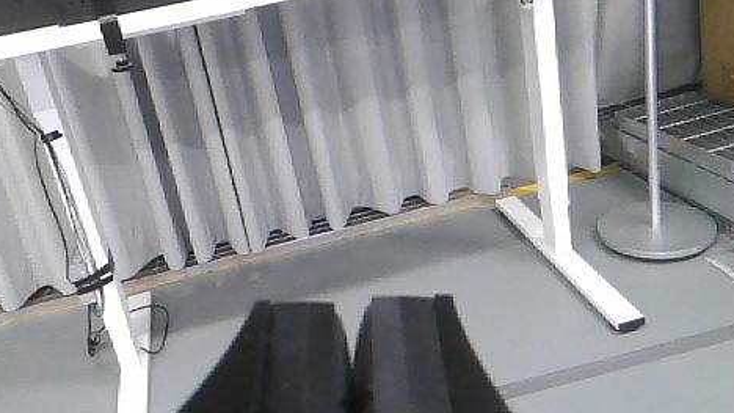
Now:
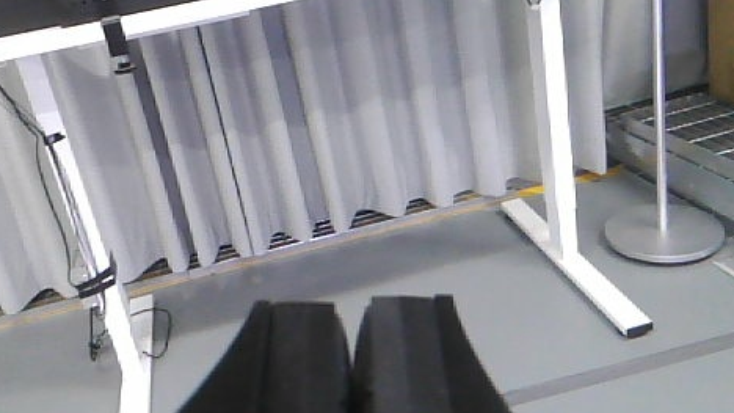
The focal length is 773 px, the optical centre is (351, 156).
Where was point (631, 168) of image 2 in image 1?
[625, 166]
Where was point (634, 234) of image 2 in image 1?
[627, 231]
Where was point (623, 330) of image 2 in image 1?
[615, 325]
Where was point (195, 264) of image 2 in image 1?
[192, 262]
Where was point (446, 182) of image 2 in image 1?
[441, 180]
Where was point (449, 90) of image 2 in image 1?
[444, 89]
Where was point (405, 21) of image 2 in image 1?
[400, 20]
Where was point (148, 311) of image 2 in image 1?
[146, 308]
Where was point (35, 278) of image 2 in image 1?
[33, 276]
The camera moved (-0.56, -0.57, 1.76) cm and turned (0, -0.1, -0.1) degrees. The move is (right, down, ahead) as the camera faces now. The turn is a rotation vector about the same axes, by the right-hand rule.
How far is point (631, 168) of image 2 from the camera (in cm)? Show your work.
Match in image 1: (625, 166)
Lens distortion: small
With the camera's turn undone = (625, 166) rotated by (0, 0.1, 0.1) degrees = (627, 166)
Disparity in x = 627 - 631 = -4 px, too small to triangulate
Depth by eye ~ 225.2 cm
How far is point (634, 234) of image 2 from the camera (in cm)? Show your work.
Match in image 1: (627, 231)
Lens distortion: small
With the camera's turn undone = (627, 231) rotated by (0, 0.1, 0.1) degrees = (628, 232)
Disparity in x = 628 - 634 = -6 px, too small to triangulate
Depth by eye ~ 190.9 cm
